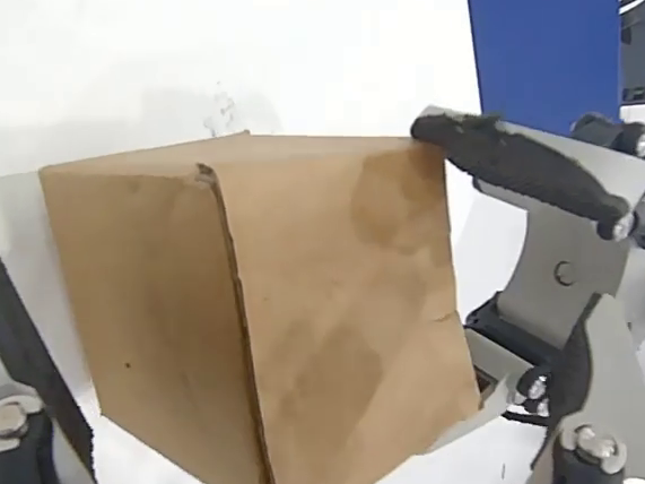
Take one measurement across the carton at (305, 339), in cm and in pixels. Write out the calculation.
True size ≈ 11.4 cm
Edges: (91, 375), (458, 315)
Size in pixels = √((458 − 91)² + (375 − 315)²) = 372 px
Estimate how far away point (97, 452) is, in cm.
18.9
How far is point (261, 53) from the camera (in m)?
0.254
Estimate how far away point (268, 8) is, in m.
0.257
